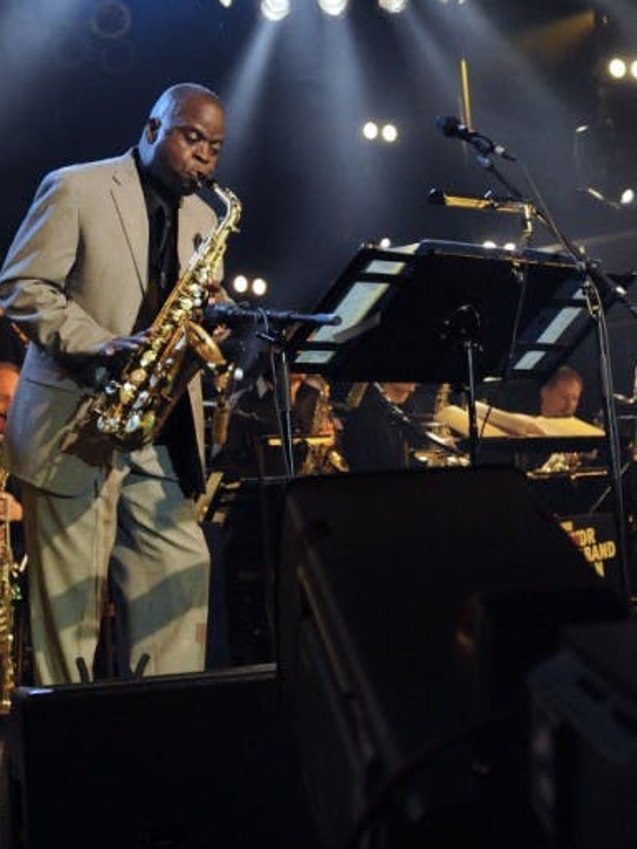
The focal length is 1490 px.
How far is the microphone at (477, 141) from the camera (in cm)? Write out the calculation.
Edges: (440, 117), (513, 161)
Actual size across the line of sight ≈ 28.7 cm
Apparent size = √((513 − 440)² + (161 − 117)²) = 85 px
Depth = focal length × actual size / apparent size = 1490 × 28.7 / 85 = 503.1 cm
